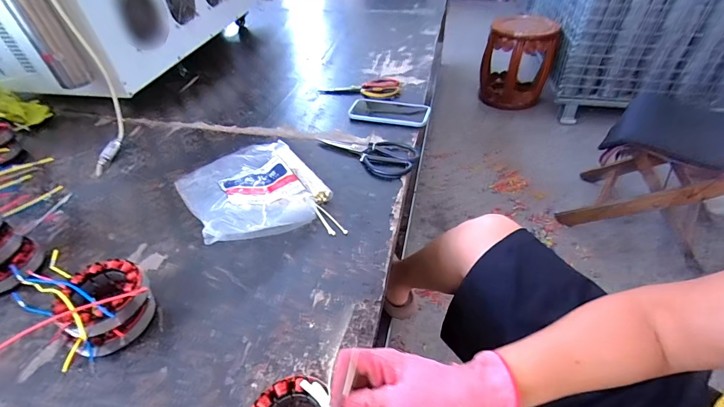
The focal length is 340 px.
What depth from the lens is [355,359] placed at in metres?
0.295

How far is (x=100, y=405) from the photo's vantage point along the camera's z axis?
350 millimetres

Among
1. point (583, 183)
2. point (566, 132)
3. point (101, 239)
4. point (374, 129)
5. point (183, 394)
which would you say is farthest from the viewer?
point (566, 132)

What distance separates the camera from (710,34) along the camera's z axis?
4.419 ft

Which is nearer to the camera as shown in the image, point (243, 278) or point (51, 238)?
point (243, 278)

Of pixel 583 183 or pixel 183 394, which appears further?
pixel 583 183

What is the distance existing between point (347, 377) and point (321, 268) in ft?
0.625

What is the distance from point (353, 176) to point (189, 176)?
29.3 centimetres

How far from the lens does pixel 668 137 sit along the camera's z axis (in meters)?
1.046

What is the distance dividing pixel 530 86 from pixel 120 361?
81.20 inches

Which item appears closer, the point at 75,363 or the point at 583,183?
the point at 75,363

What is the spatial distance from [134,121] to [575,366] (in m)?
0.890

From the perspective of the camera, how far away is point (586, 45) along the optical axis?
1416mm

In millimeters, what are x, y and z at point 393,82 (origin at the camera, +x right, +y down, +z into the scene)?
(78, -300, 856)

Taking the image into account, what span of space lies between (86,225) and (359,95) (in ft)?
1.932

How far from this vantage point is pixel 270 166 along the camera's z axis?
600 mm

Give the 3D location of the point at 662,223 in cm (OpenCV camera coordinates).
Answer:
(102.3, 6.9, 117.1)

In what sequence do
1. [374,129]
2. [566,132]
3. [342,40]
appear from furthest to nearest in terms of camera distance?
[566,132]
[342,40]
[374,129]

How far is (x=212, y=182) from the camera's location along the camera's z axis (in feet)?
1.917

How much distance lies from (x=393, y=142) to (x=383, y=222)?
206 millimetres

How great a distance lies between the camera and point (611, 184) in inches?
49.48

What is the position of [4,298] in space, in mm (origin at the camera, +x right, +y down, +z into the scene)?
(-465, 124, 448)

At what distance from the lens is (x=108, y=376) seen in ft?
1.212
